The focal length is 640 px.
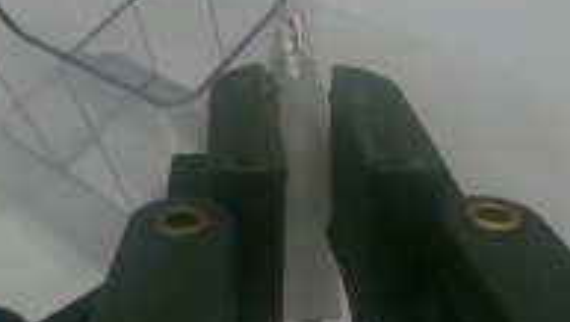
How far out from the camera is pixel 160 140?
0.538 ft

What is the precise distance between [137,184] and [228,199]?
0.428ft

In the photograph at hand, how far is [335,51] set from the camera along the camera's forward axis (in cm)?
27.3

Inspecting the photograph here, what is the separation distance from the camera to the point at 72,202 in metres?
0.24

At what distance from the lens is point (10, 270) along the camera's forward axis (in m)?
0.22

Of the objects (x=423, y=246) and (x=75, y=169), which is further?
(x=75, y=169)

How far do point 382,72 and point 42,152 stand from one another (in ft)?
0.45

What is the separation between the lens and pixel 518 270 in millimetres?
66

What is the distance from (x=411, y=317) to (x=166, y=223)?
0.111 ft

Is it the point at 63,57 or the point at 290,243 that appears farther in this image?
the point at 63,57

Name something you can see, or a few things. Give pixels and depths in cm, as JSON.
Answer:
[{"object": "pen", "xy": [302, 202], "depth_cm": 9.5}]

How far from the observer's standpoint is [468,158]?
23.6 cm

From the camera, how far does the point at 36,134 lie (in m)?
0.23

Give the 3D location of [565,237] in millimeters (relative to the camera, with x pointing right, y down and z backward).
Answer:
(91, 25, -215)

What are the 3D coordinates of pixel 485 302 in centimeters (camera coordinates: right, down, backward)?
(1.9, 1.4, -6.4)

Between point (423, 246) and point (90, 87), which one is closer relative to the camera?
point (423, 246)

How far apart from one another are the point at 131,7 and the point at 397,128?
11.3 centimetres

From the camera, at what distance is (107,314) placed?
60 mm
